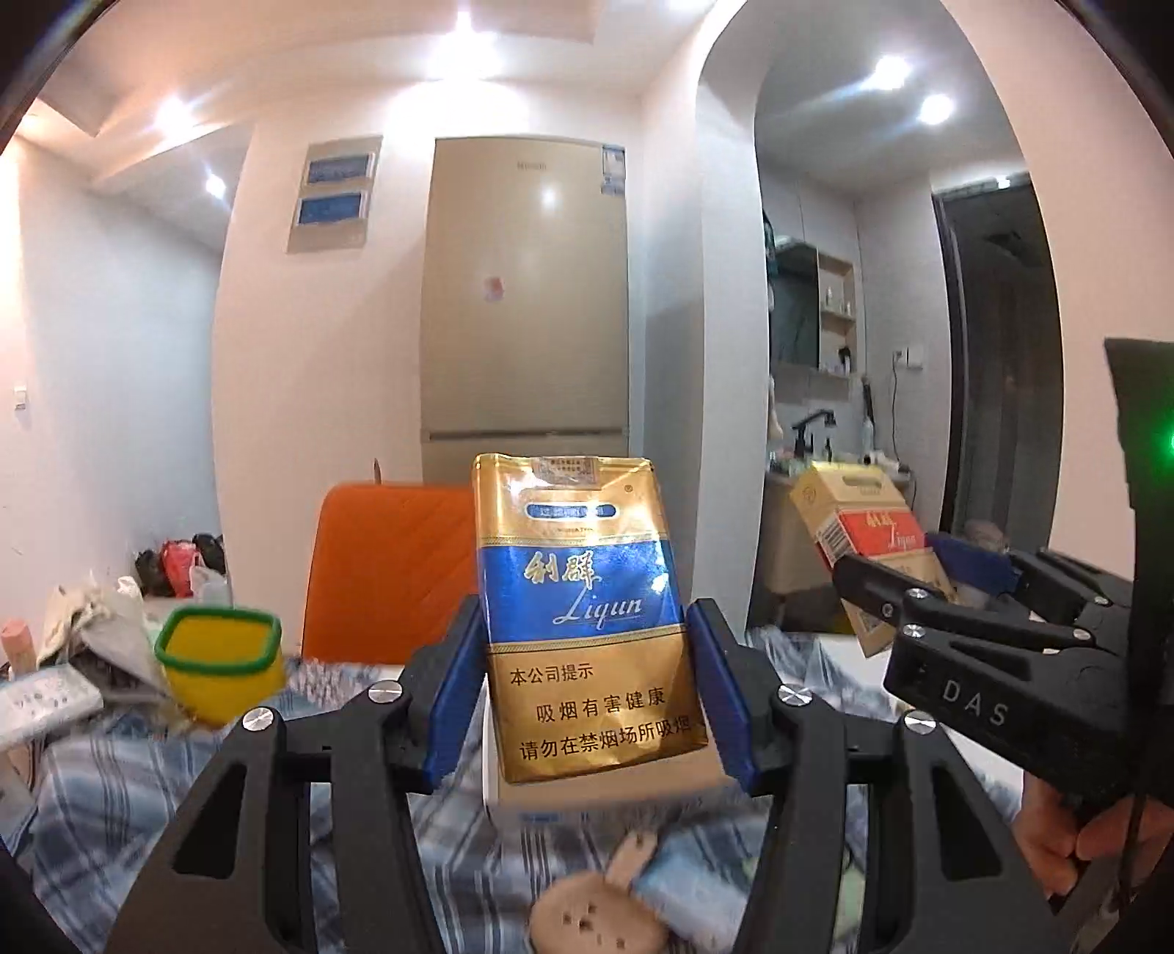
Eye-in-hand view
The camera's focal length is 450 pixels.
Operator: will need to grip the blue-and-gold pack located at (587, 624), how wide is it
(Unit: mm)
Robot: 49mm
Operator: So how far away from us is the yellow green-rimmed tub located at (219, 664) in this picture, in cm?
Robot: 27.9cm
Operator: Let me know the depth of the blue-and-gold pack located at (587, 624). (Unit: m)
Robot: 0.106m
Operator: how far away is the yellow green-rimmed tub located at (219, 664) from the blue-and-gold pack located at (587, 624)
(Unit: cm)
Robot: 38.7cm
